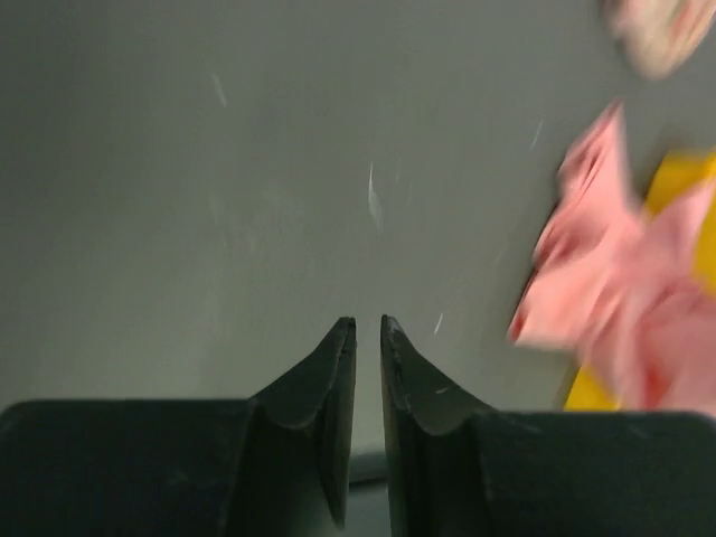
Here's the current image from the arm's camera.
Prompt: Could you work out the distance between the spot at (631,481) and the spot at (405,154) in m?
Response: The actual distance between the spot at (631,481) and the spot at (405,154) is close to 0.296 meters.

Prompt: How far does the spot at (631,481) lie from the point of view of this shot in m?
Response: The estimated depth of the spot at (631,481) from the camera is 0.030 meters.

Prompt: What's the distance to the spot at (369,407) from the camera position in m?
Response: The spot at (369,407) sits 0.364 meters from the camera.

Prompt: From where this photo was taken, how far away is the spot at (587,309) in m?
Response: The z-distance from the camera to the spot at (587,309) is 0.486 meters.

